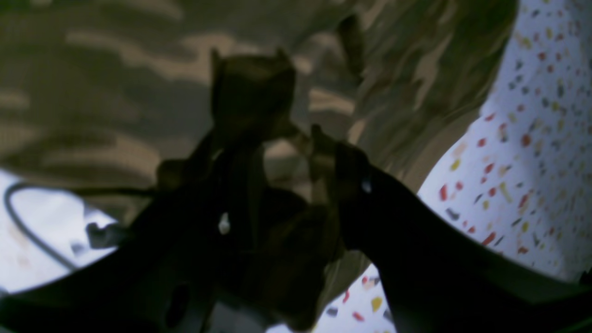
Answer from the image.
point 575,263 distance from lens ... 34.5 centimeters
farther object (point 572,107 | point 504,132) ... point 572,107
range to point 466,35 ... 19.7 centimeters
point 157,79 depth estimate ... 12.3 centimeters
